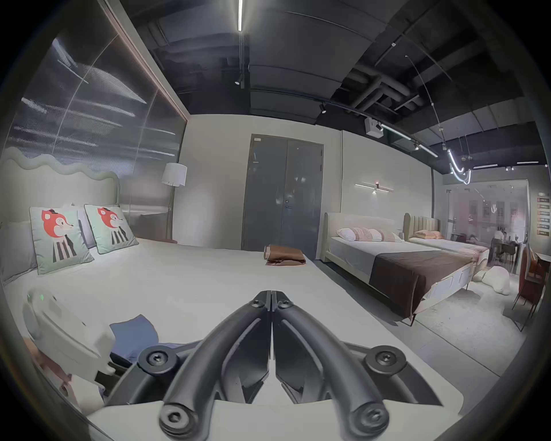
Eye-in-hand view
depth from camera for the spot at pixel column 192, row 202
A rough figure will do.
2.75 m
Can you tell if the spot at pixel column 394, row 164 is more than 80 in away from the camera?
Yes
